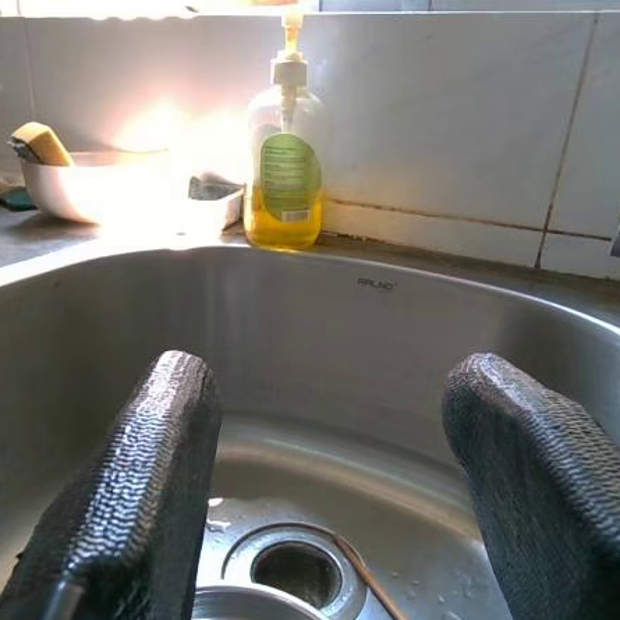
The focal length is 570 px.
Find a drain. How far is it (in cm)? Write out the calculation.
Position in the image: (291, 558)
Edges: (239, 540), (366, 592)
Size in the image = √((366 - 239)² + (592 - 540)²) = 137 px
Physical size ≈ 10.4 cm
Depth = focal length · physical size / size in the image = 570 · 10.4 / 137 = 43.3 cm
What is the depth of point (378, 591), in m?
0.411
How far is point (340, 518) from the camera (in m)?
0.469
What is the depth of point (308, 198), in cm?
46.9
